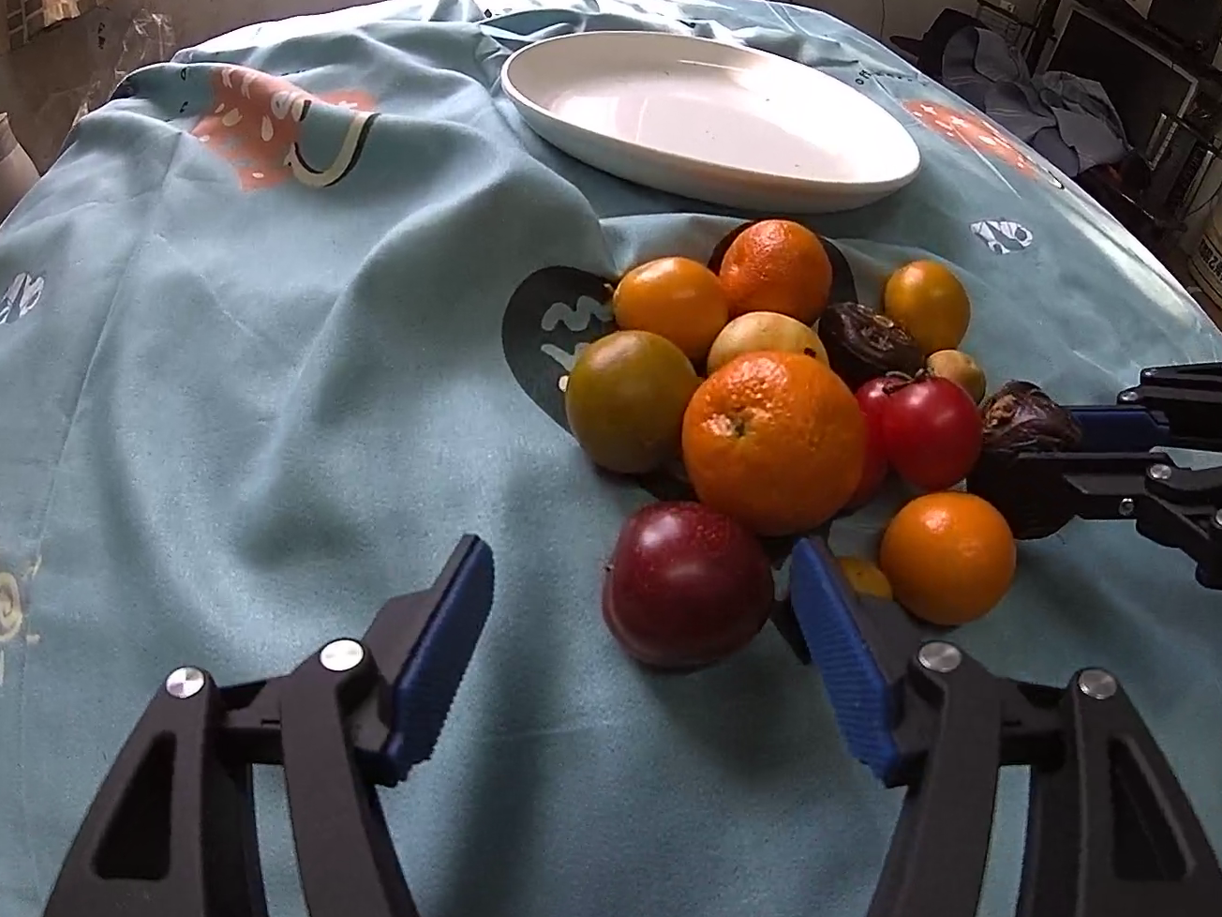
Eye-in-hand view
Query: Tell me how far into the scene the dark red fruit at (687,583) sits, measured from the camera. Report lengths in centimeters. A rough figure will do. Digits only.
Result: 12
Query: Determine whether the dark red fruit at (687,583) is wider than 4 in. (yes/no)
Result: No
